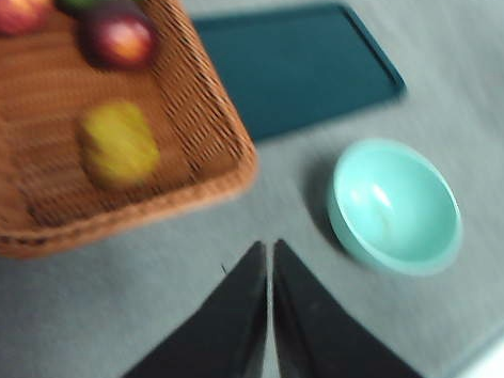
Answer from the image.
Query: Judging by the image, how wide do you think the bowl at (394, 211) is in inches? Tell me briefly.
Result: I'd say 4.8in.
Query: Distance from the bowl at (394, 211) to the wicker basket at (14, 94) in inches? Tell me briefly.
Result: I get 14.0in.
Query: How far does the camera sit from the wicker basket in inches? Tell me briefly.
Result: The depth is 15.6in.
